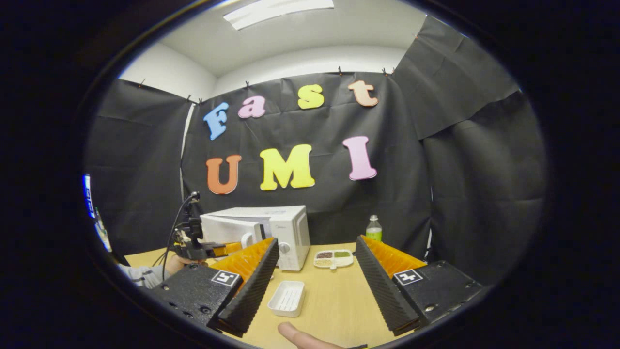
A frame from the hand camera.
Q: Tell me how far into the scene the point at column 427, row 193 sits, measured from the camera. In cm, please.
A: Approx. 74.6 centimeters
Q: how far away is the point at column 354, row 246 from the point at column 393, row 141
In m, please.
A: Approx. 0.714 meters
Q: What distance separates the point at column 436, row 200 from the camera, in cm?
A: Approx. 66.5 centimeters
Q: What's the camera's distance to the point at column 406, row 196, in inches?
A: Approx. 30.8 inches
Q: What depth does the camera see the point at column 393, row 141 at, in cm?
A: Approx. 83.5 centimeters
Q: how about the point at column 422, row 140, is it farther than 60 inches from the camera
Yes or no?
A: No
